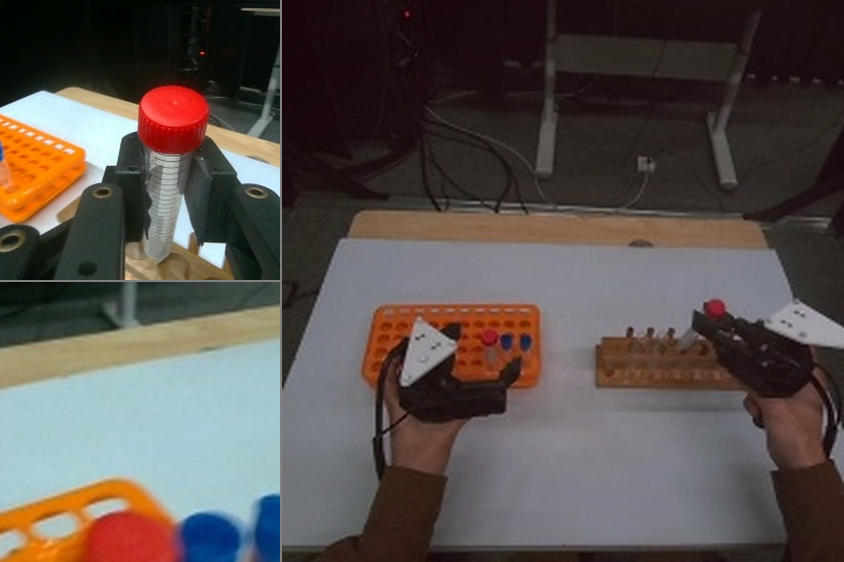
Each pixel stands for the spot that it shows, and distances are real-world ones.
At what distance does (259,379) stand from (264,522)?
31.7 cm

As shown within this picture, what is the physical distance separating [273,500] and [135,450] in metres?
0.215

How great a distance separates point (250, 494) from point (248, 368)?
0.514 ft

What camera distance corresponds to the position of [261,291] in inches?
92.99

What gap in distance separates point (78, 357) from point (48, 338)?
1413mm

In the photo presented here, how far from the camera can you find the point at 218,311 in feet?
7.112

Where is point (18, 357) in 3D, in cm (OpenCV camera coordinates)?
(-9.6, -5.1, 50.1)

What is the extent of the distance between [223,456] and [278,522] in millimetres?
219

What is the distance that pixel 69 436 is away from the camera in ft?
1.230

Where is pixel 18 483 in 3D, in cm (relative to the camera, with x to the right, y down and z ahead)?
(-6.5, 3.4, 33.5)

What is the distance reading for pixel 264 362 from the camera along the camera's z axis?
0.478 metres

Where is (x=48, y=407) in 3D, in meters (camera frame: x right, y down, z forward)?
(-0.059, -0.009, 0.404)

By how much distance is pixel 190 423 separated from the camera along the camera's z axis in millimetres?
396

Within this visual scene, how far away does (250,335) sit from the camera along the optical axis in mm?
568

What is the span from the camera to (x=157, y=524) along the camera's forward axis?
0.128 m

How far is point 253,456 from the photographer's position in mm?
368

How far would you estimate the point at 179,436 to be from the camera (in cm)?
38.1
